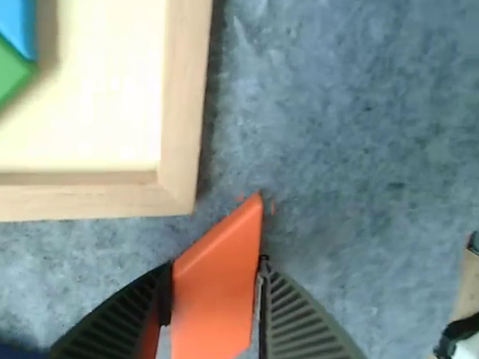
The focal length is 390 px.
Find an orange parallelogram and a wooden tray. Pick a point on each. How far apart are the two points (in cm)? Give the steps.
Orange parallelogram: pixel (214, 274), depth ≈ 11.4 cm
Wooden tray: pixel (99, 140), depth ≈ 9.8 cm
Offset in the image plane ≈ 4.7 cm
Depth offset = 11.4 − 9.8 = 1.6 cm
Distance = √(offset in the image plane² + depth offset²) = √(4.7² + 1.6²) = 5.0 cm
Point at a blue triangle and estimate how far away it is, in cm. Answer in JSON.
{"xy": [9, 11], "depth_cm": 7.6}
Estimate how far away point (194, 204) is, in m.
0.113
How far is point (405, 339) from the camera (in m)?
0.160
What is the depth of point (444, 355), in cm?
17.2
